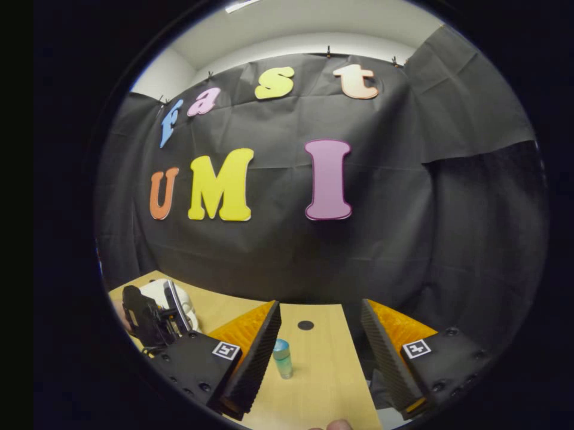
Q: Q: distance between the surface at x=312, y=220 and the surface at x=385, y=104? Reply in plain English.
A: The vector from the surface at x=312, y=220 to the surface at x=385, y=104 has a length of 67.2 centimeters.
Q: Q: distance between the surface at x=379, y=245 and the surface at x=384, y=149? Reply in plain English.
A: The vector from the surface at x=379, y=245 to the surface at x=384, y=149 has a length of 44.6 centimeters.
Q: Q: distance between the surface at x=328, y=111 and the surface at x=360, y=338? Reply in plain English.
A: The vector from the surface at x=328, y=111 to the surface at x=360, y=338 has a length of 119.6 centimeters.
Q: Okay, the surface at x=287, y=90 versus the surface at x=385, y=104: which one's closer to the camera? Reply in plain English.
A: For the surface at x=287, y=90 versus the surface at x=385, y=104, closer to the camera is the surface at x=385, y=104.
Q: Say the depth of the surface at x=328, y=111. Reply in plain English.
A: The z-distance from the camera to the surface at x=328, y=111 is 66.9 centimeters.
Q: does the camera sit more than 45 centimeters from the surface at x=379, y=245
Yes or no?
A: Yes.
